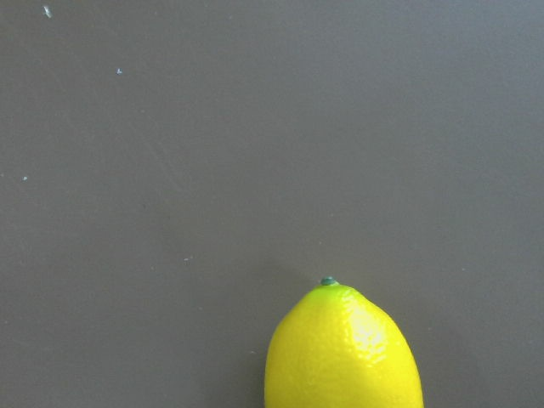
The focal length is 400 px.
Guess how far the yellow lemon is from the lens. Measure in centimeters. 15.5cm
